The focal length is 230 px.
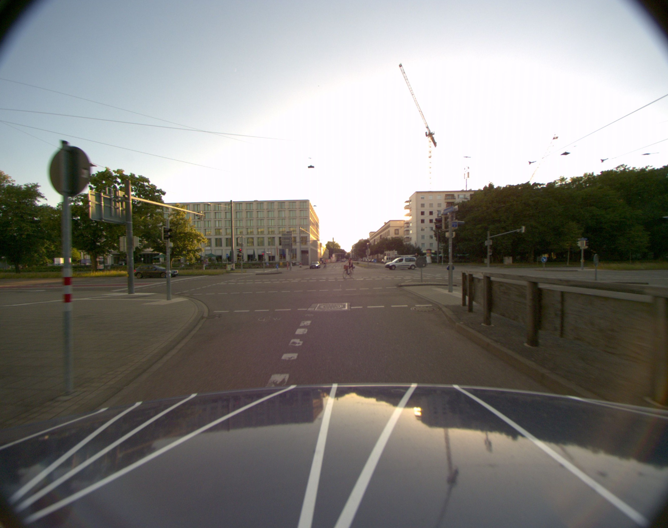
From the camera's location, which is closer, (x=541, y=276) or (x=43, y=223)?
(x=541, y=276)

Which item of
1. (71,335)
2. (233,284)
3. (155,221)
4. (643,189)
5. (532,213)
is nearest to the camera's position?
(71,335)

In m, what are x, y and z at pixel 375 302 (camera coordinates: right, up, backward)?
(1.49, -1.33, -8.69)

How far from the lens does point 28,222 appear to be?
38.6 m

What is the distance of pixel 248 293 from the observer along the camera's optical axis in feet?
42.3

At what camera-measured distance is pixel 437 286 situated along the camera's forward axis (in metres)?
12.1

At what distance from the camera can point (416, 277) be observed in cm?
1896

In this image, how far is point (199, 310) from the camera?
28.4ft

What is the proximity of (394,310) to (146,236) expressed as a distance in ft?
139

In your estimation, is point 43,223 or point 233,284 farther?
point 43,223

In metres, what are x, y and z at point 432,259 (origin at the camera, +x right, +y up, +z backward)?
(29.71, 2.09, -71.58)

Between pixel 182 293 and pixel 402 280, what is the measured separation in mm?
14177

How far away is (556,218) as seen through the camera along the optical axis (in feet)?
136

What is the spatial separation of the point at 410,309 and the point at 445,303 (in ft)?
4.90

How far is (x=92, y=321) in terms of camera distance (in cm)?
660

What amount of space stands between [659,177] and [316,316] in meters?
72.6

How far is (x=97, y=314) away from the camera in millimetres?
7602

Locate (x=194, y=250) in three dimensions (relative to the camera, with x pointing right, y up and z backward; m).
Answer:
(-23.36, 2.63, -38.93)

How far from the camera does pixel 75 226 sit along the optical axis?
35.1 meters

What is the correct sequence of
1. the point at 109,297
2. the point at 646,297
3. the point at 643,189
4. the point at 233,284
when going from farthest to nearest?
the point at 643,189
the point at 233,284
the point at 109,297
the point at 646,297

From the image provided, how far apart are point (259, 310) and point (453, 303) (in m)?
6.74

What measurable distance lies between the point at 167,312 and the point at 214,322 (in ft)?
8.75

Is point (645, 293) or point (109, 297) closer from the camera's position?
point (645, 293)
